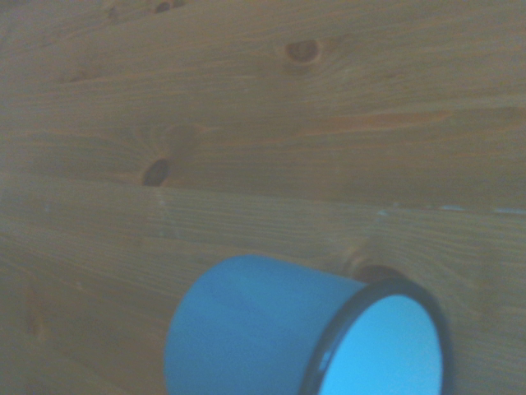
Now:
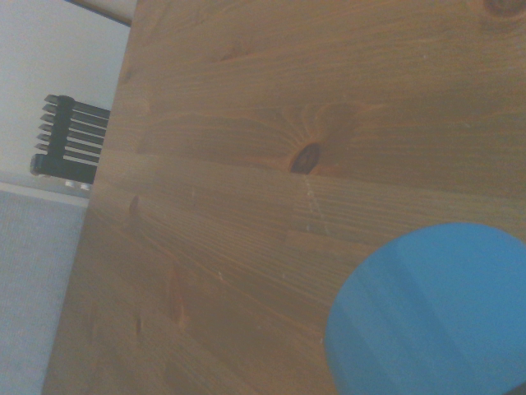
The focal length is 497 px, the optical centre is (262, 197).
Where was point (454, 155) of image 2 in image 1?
[270, 168]
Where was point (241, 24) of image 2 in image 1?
[88, 48]
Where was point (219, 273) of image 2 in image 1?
[77, 284]
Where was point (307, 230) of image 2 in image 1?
[160, 236]
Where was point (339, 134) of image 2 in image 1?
[184, 151]
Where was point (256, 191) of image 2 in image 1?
[111, 204]
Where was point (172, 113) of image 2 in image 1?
[19, 131]
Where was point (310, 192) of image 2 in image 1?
[161, 203]
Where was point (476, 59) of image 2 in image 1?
[282, 94]
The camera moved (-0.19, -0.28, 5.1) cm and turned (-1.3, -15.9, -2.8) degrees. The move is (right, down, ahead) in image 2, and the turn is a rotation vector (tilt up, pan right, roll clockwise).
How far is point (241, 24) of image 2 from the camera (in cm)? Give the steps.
Same point in image 1: (88, 48)
Lens distortion: small
Without the rotation = (88, 48) rotated by (1.3, 15.9, 2.8) degrees = (239, 39)
Shift in y = 39 - 24 = 15 px
Pixels from centre = 39 - 197 = -158 px
Depth = (focal length · move down - pixels from centre · move ahead) / shift = (497 · (-0.28) - (-158) · 5.1) / 15 = (-139.16 - (-805.8)) / 15 = 666.64 / 15 = 44.4 cm
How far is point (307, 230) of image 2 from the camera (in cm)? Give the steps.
Same point in image 1: (160, 236)
Lens distortion: small
Without the rotation = (160, 236) rotated by (1.3, 15.9, 2.8) degrees = (298, 222)
Shift in x = 298 - 307 = -9 px, too small to triangulate
Depth ≈ 30.4 cm
